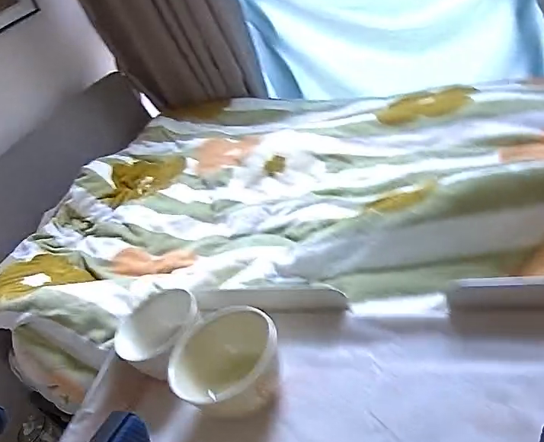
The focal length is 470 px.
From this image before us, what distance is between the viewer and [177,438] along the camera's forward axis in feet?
1.422

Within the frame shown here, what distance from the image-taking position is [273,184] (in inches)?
46.76

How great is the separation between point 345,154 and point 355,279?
1.491 ft

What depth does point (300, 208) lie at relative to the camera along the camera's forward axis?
1041mm

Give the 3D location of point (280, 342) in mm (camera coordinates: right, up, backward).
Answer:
(8, -128, -483)

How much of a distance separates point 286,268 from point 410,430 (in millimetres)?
535

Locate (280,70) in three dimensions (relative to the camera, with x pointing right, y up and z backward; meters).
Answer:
(0.018, 0.578, -1.734)

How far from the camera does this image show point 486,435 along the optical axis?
303mm

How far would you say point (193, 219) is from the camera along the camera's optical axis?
121.8cm

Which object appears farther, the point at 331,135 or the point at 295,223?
the point at 331,135

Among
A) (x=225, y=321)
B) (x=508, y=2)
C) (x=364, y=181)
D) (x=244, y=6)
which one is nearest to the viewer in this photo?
(x=225, y=321)

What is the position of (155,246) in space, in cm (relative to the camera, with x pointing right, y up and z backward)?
(-29.7, -5.9, -116.9)

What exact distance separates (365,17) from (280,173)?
27.46 inches

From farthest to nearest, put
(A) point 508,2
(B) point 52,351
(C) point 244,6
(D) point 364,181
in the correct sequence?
(C) point 244,6, (A) point 508,2, (D) point 364,181, (B) point 52,351

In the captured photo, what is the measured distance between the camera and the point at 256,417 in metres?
0.416

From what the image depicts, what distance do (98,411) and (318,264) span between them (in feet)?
1.539

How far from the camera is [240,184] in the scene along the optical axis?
1.253m

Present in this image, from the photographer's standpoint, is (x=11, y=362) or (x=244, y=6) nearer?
(x=11, y=362)

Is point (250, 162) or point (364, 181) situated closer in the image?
point (364, 181)

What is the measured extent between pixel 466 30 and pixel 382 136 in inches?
22.83

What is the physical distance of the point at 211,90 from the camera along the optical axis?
1.750 metres

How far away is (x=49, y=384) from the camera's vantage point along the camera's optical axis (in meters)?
0.928

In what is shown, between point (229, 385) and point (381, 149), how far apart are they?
79.5 centimetres
